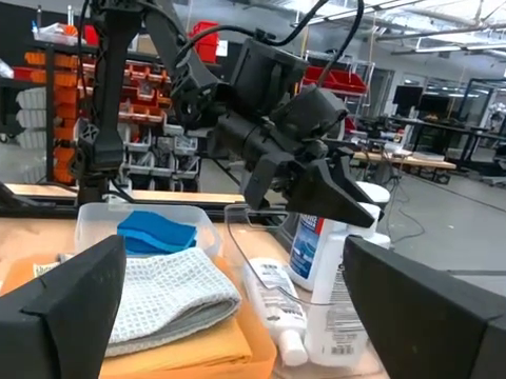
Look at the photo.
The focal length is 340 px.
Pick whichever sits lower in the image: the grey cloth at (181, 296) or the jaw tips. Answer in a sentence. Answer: The grey cloth at (181, 296) is lower in the image.
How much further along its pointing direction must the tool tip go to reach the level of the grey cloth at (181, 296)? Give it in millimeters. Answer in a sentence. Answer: In the pointing direction, the distance still to close between the jaws and the grey cloth at (181, 296) is 187 millimeters.
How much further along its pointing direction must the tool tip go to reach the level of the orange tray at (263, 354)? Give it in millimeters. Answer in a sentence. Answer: In the pointing direction, the distance still to close between the jaws and the orange tray at (263, 354) is 146 millimeters.
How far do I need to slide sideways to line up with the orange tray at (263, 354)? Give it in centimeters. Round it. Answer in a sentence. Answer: Taken left-right from the claw, the orange tray at (263, 354) is located 4 centimeters right.
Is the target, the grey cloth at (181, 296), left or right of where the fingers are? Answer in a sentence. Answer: The lateral correction needed for the grey cloth at (181, 296) is to the left.
